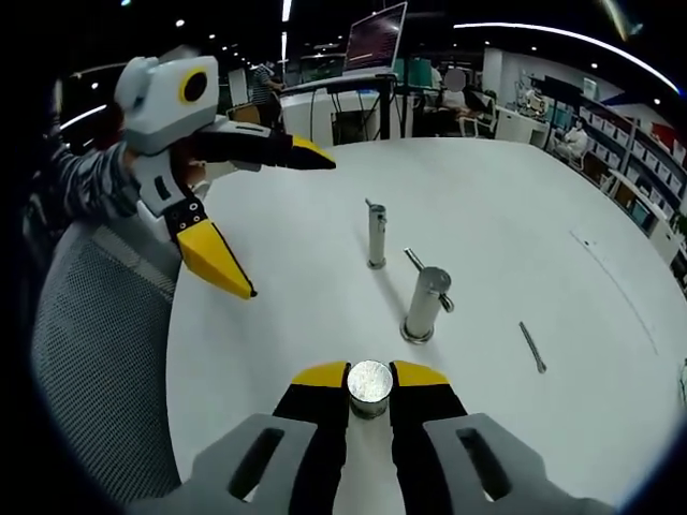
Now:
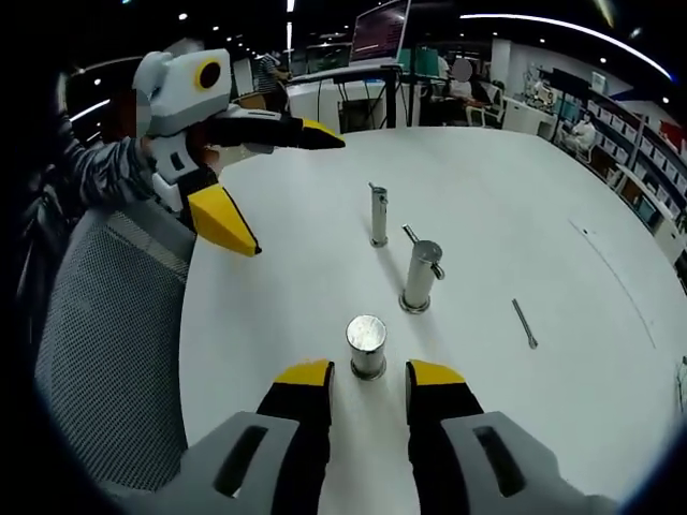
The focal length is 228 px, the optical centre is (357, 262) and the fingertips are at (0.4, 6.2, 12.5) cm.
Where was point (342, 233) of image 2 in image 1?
[337, 253]
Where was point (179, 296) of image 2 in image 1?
[167, 317]
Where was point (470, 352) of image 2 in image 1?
[477, 381]
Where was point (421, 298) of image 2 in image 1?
[425, 328]
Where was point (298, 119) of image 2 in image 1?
[288, 136]
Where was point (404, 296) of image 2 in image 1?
[405, 325]
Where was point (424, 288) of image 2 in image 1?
[429, 317]
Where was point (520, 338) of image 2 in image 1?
[528, 363]
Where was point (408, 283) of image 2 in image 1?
[411, 312]
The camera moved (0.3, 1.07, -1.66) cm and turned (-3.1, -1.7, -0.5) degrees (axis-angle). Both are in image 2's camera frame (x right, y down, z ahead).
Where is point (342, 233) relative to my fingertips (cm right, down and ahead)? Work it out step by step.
Same point in image 1: (337, 253)
Lens distortion: small
With the camera's turn undone = (337, 253) rotated by (3.1, 1.7, 0.5) degrees = (344, 240)
Parallax in y = 240 - 233 = 7 px, too small to triangulate
Depth by eye: about 25.0 cm
Right of the camera = (x - centre x) * depth / focal length = (342 - 357) * 25.0 / 228 = -1.6 cm
Down from the camera = (y - centre y) * depth / focal length = (233 - 262) * 25.0 / 228 = -3.2 cm
From the fingertips = (right, down, depth) - fingertips = (-1.6, -3.2, 25.0) - (0.4, 6.2, 12.5) = (-2.0, -9.4, 12.5) cm
Between the fingers? no
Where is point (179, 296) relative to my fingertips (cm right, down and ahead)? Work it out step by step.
Same point in image 1: (167, 317)
Lens distortion: too large to triangulate
Depth by eye: about 21.8 cm
Right of the camera: about -22.2 cm
Down from the camera: about 4.3 cm
From the fingertips = (right, down, depth) - fingertips = (-22.2, 4.3, 21.8) - (0.4, 6.2, 12.5) = (-22.6, -1.9, 9.3) cm
Between the fingers? no
